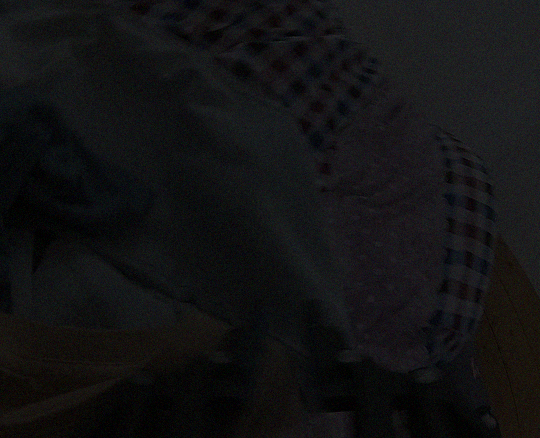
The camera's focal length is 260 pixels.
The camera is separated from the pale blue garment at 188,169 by 20.2 cm.
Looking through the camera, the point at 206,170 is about 20.1 cm away.
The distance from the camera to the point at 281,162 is 22.9 cm.
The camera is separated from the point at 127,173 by 18.6 cm.
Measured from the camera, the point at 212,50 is 29.7 cm away.
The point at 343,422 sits 22.0 cm from the camera.
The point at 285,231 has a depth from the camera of 20.1 cm.
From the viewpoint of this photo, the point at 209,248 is 19.3 cm away.
